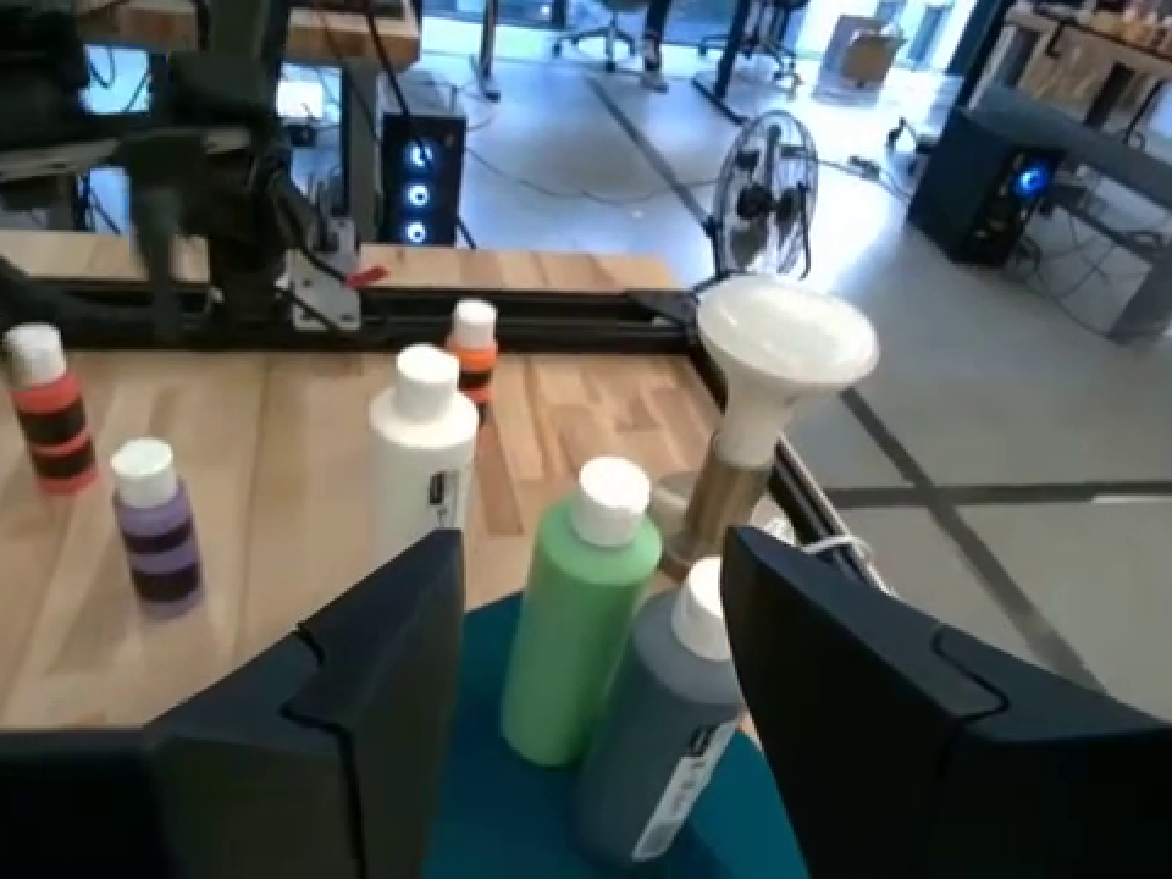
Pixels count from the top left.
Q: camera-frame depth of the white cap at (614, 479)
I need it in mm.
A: 298 millimetres, roughly.
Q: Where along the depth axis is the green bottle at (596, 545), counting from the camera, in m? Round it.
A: I'd say 0.30 metres.
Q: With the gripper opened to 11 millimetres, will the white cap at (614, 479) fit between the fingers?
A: No
